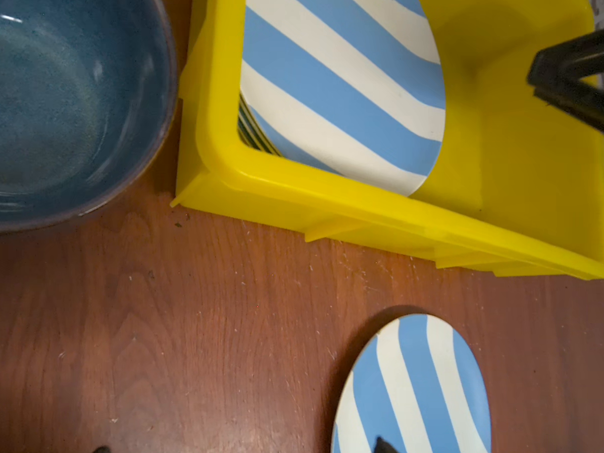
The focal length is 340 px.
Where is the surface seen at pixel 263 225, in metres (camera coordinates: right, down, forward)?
(-0.029, 0.000, 0.243)

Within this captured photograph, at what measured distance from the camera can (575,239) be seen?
13.63 inches

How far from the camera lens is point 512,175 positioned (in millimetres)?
401

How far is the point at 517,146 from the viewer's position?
404 mm

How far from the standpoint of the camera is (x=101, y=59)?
0.17m

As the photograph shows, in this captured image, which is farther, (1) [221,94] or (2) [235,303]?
(2) [235,303]

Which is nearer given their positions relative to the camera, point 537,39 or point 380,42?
point 380,42

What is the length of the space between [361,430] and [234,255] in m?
0.16

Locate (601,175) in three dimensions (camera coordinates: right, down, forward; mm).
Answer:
(256, -38, 350)

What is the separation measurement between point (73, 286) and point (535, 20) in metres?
0.45

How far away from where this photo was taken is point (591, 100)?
21.2cm

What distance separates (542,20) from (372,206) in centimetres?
33.2

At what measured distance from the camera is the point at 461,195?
0.40 meters

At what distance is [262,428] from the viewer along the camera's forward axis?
0.701ft

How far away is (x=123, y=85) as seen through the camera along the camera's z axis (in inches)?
6.62

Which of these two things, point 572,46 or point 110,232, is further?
point 572,46

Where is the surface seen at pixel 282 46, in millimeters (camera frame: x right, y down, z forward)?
(-15, -104, 227)

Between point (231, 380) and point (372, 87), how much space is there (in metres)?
0.22

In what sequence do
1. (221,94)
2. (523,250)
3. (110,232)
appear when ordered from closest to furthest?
(221,94) < (110,232) < (523,250)

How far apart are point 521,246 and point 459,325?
0.485ft

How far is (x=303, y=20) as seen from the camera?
243 millimetres

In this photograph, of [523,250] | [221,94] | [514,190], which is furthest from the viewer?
[514,190]

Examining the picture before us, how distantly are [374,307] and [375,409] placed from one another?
7.7cm
